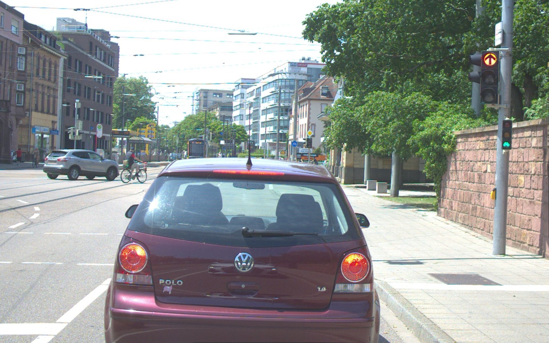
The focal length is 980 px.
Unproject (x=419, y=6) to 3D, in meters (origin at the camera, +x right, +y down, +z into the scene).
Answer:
(3.70, -4.05, 24.69)

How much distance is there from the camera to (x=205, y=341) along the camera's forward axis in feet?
17.7

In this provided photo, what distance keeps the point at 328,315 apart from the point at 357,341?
0.71ft

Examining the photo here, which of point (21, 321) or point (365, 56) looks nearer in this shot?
point (21, 321)

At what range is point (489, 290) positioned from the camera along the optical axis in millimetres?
11013

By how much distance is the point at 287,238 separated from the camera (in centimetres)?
611

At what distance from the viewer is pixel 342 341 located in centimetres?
538

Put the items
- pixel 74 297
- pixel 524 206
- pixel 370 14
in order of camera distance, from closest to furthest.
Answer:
pixel 74 297 < pixel 524 206 < pixel 370 14

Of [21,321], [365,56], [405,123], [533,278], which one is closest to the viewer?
[21,321]

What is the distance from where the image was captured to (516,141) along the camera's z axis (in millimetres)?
14839

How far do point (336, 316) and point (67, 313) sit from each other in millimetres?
4206

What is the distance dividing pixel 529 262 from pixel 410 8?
13.1 metres

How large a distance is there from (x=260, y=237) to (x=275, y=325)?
0.66 m

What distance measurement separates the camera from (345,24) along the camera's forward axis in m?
28.3

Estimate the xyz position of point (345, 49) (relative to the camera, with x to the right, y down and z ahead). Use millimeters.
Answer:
(2101, -3403, 28341)

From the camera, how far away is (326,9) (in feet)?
93.9

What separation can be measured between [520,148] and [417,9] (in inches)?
399

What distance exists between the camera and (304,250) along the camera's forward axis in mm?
5304

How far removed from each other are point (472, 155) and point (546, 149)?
538cm

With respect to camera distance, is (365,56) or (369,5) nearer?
(369,5)

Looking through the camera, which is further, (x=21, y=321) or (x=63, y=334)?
(x=21, y=321)

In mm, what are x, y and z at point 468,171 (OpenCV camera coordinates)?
(4260, 66, 21317)

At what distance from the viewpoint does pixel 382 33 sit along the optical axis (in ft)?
92.0
